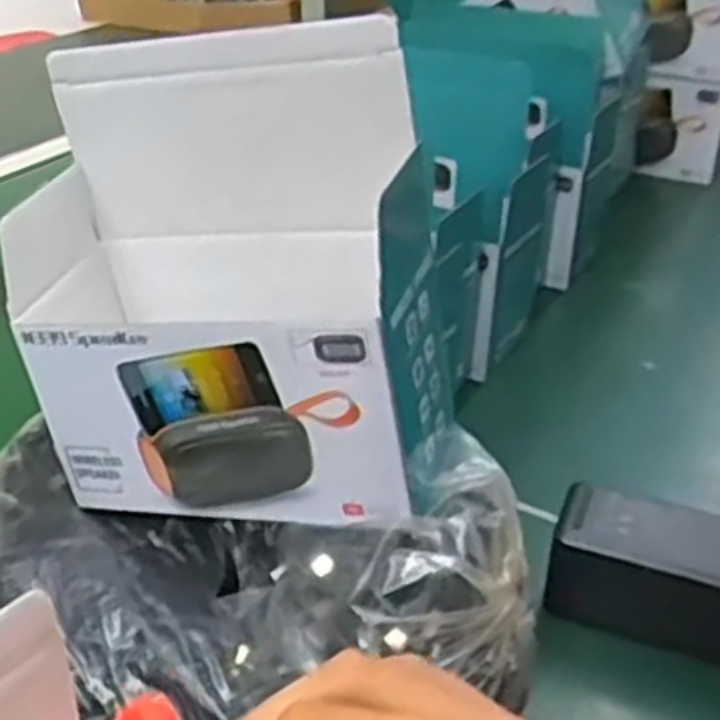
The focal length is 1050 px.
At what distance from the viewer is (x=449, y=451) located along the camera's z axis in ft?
1.69

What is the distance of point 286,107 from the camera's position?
47.0 centimetres

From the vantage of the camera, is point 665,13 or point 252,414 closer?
point 252,414

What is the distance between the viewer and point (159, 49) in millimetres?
470

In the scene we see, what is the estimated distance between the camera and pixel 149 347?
440 millimetres

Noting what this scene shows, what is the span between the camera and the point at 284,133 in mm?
478

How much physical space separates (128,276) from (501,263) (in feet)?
0.91

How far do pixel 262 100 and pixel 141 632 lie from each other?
0.790 feet

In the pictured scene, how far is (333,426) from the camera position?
438 mm

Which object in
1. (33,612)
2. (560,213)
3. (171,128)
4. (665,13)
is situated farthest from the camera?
(665,13)

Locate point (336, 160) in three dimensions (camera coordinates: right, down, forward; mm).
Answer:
(-11, -91, 475)

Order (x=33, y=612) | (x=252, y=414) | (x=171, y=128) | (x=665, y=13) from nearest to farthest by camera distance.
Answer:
(x=33, y=612) < (x=252, y=414) < (x=171, y=128) < (x=665, y=13)

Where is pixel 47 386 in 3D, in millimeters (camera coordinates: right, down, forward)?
(-144, 12, 475)

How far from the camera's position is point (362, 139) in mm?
462

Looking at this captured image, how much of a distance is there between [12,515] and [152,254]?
14.6 centimetres

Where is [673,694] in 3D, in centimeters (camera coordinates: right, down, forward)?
(15.9, 17.0, 55.4)

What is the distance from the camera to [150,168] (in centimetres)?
50.2

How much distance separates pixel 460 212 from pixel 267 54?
0.25m

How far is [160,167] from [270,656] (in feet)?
0.76

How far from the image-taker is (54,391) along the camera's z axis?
1.560ft

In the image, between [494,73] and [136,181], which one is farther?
[494,73]

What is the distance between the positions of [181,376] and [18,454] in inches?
5.48
